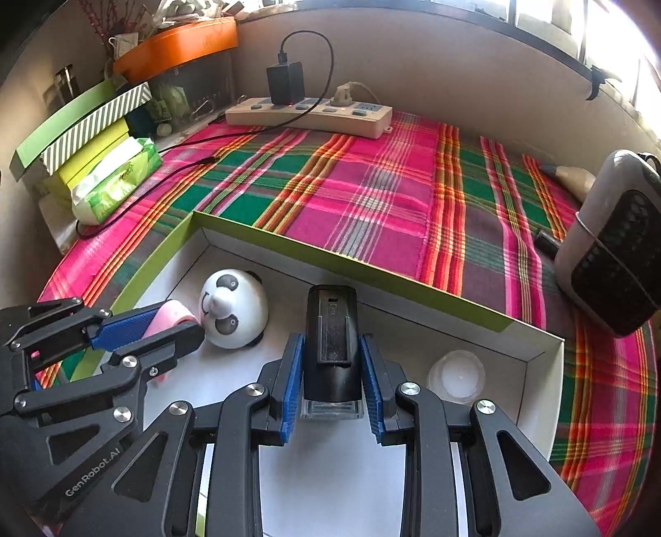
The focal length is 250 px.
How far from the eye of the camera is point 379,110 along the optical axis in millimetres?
281

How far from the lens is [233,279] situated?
0.437ft

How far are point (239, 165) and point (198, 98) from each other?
11.74 inches

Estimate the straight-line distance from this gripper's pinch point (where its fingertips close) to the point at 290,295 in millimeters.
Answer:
42

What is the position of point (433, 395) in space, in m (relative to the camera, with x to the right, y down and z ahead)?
(0.035, 0.040, 0.073)

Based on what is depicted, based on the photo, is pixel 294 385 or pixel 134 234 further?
pixel 134 234

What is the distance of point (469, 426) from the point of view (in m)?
0.06

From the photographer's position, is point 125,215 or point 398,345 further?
point 125,215

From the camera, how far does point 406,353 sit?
12.9cm

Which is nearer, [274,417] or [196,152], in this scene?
[274,417]

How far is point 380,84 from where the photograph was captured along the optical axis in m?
0.34

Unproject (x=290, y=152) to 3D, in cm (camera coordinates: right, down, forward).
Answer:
(-4.4, -14.2, 26.2)

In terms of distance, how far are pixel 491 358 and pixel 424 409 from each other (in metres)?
0.09

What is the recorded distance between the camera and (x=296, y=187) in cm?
21.7

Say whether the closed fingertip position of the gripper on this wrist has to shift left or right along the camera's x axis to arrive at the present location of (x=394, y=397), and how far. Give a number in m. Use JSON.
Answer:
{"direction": "right", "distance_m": 0.020}

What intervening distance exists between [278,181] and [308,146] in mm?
75

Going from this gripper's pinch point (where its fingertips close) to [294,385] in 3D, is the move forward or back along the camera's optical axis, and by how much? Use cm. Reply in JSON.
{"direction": "back", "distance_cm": 4.0}

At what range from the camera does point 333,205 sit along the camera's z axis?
200 millimetres

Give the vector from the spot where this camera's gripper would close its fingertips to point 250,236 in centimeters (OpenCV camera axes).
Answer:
(-4.7, -6.1, 1.6)

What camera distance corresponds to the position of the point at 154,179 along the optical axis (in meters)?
0.26

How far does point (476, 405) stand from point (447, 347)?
0.220 feet

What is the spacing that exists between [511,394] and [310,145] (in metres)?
0.30

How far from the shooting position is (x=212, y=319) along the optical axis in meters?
0.12

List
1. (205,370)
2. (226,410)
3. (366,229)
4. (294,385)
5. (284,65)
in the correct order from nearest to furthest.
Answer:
(226,410) < (294,385) < (205,370) < (366,229) < (284,65)

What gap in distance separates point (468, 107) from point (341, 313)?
1.361 feet

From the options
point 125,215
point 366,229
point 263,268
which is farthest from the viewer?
point 125,215

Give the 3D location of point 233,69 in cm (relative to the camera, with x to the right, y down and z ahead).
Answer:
(-20.6, -44.7, 38.2)
